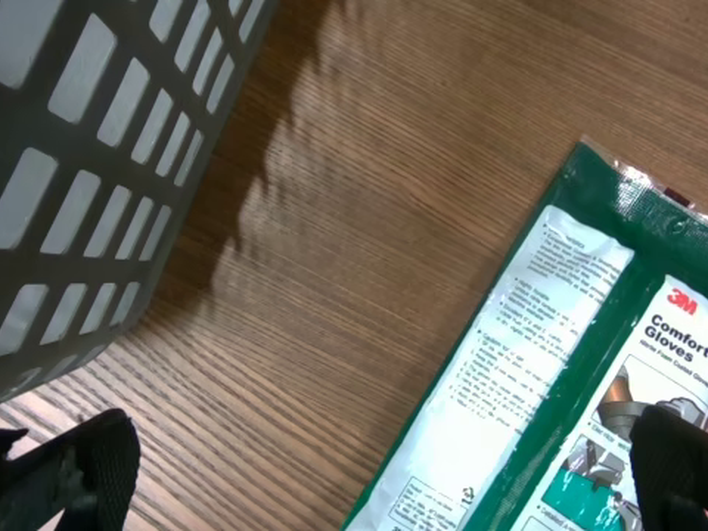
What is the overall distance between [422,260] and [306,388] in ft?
0.307

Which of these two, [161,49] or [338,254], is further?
[338,254]

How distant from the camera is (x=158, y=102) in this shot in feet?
0.567

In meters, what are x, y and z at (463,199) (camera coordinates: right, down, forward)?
(0.061, -0.036, 0.261)

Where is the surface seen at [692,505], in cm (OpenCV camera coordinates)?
(5.4, 3.8, 7.2)

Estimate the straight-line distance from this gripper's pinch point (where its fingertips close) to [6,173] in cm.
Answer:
10.8

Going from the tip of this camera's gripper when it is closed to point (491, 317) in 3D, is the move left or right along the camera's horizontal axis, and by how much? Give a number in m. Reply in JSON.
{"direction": "right", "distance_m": 0.065}

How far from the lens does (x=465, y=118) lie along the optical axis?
0.867 feet

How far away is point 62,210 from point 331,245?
0.455 ft

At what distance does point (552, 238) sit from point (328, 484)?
0.178m

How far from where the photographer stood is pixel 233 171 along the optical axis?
10.68 inches

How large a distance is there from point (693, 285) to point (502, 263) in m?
0.100

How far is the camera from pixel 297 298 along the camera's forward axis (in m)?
0.264

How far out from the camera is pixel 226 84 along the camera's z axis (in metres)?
0.229

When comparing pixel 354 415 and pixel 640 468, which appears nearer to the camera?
pixel 640 468

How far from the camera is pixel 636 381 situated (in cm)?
23.1

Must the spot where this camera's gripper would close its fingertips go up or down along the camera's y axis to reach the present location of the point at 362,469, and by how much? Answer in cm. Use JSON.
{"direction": "down", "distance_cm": 7.5}

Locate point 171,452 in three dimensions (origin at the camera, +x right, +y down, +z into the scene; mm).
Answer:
(-97, 100, 263)

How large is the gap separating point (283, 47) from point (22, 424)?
0.826 feet

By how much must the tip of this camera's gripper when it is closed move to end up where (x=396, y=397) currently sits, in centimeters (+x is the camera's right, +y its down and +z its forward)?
(1.7, 3.7, 16.1)

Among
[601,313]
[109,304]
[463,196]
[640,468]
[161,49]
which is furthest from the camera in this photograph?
[463,196]

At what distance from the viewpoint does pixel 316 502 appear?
25.6cm

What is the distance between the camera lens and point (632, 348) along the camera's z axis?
233 mm

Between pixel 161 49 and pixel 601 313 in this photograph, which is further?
pixel 601 313

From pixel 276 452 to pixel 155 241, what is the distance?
12.6cm

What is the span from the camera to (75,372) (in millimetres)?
269

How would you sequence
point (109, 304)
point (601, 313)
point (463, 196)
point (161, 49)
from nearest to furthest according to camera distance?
point (161, 49) < point (109, 304) < point (601, 313) < point (463, 196)
